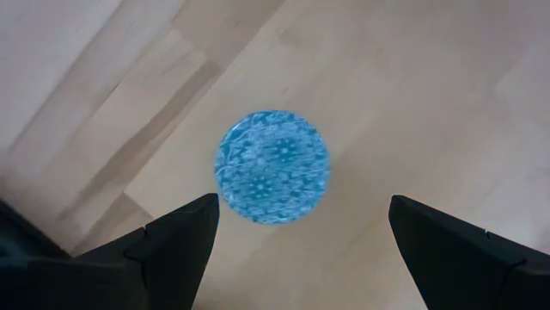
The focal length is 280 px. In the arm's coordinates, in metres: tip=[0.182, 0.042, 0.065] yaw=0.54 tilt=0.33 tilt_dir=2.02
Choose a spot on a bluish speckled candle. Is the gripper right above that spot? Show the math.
Bluish speckled candle: pixel (272, 168)
Spot straight below the gripper: (294, 192)
Gap right in the image ≈ -0.011 m
Gap up in the image ≈ 0.013 m
Image right, in the arm's axes = (cos(yaw), sin(yaw)) = (cos(0.54), sin(0.54)) = (0.858, 0.514)
Image up, in the arm's axes = (-sin(yaw), cos(yaw)) = (-0.514, 0.858)
Move = gap right · image right + gap up · image up = -0.011 · (0.858, 0.514) + 0.013 · (-0.514, 0.858) = (-0.016, 0.005) m
Goal = tip + move = (0.182, 0.042) + (-0.016, 0.005) = (0.166, 0.047) m
Distance to move = √((-0.016)² + 0.005²) = 0.017 m
Lined up (within 0.02 m)? 0.017 < 0.02, so yes
